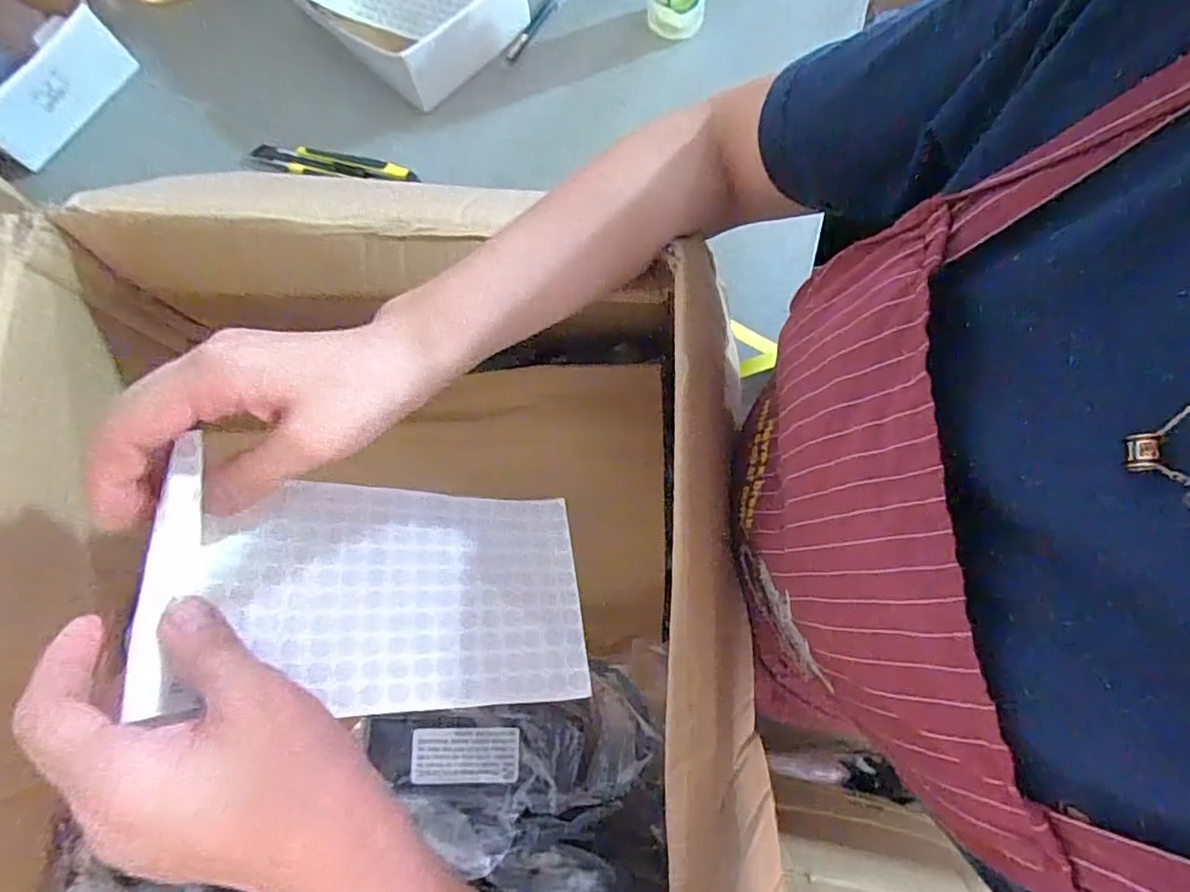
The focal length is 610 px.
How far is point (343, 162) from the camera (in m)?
0.597
